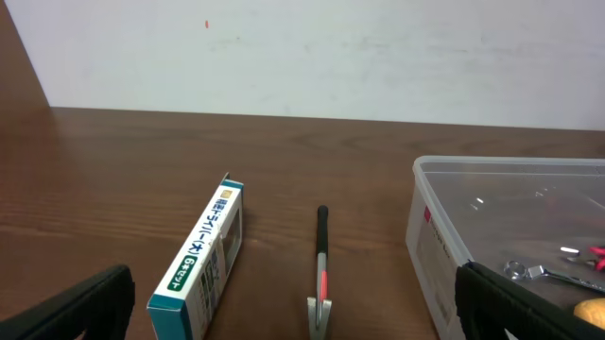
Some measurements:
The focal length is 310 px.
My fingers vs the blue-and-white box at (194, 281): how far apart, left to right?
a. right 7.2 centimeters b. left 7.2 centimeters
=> b
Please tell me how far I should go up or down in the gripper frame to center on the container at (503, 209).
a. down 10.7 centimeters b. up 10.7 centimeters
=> a
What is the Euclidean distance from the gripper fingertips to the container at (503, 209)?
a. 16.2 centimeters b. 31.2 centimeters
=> b
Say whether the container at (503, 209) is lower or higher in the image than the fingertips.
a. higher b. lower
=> a
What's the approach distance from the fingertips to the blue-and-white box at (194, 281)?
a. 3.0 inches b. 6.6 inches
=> a
